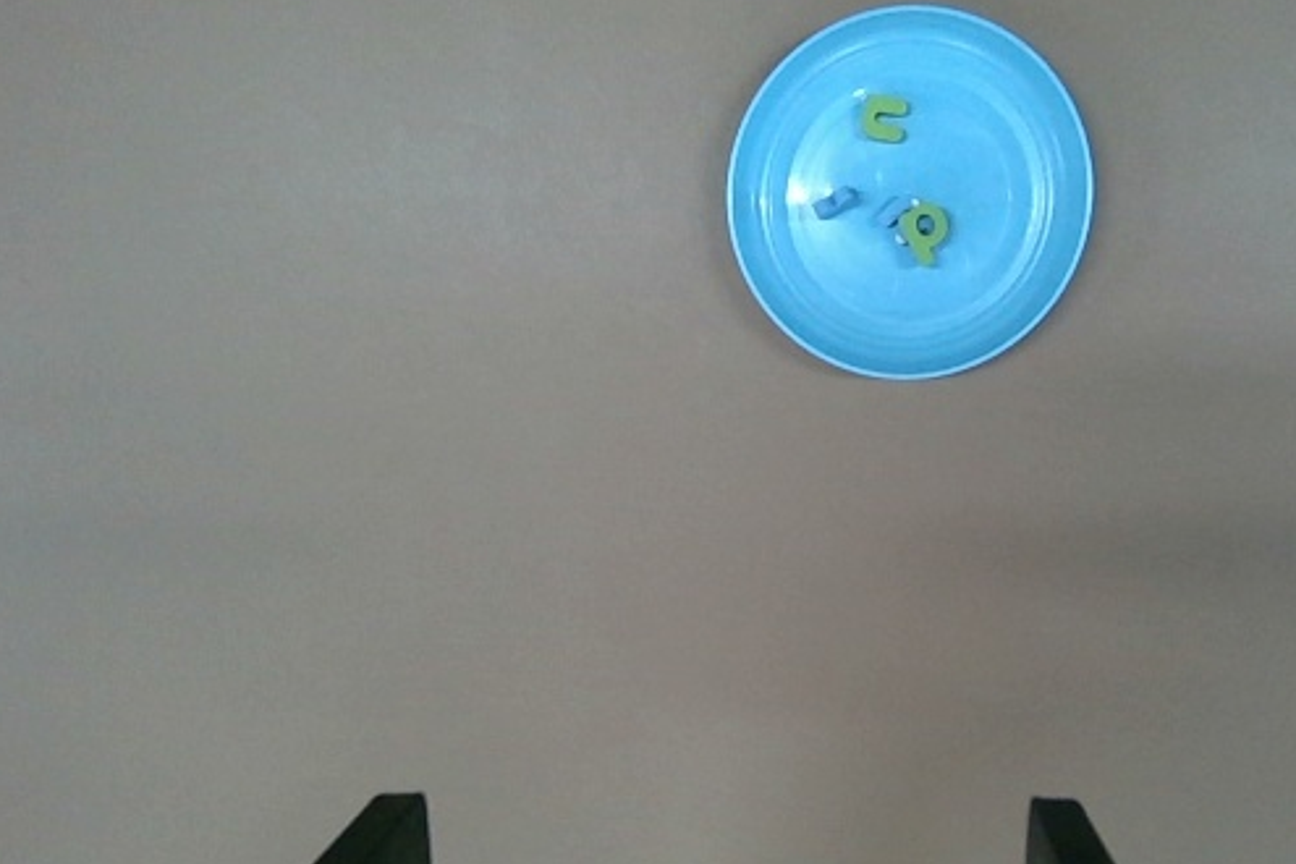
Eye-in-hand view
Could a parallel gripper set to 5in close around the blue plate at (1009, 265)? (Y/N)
N
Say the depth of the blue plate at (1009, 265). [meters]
0.574m
